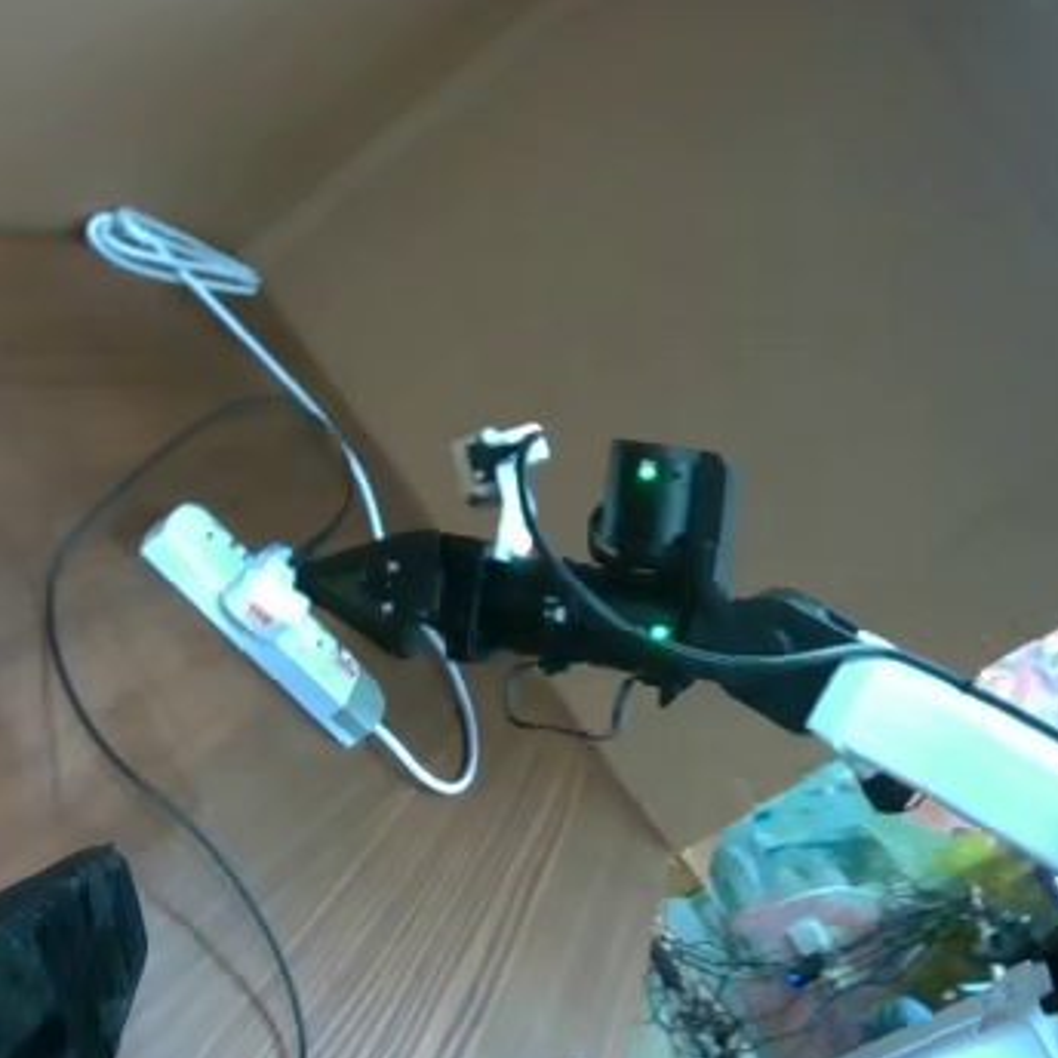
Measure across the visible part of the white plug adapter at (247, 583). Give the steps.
Actual size ≈ 20.1 cm
Edge pixels: (173, 512), (382, 712)
Size in pixels = √((382 − 173)² + (712 − 512)²) = 289 px
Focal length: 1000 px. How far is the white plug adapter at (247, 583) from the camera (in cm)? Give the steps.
Depth = focal length × actual size / size in pixels = 1000 × 20.1 / 289 = 69.6 cm
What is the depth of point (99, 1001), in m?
0.09
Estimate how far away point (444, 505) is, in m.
1.03
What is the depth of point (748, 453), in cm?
97.3
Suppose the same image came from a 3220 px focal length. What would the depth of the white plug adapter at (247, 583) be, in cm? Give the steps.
Depth = focal length × actual size / size in pixels = 3220 × 20.1 / 289 = 224.0 cm
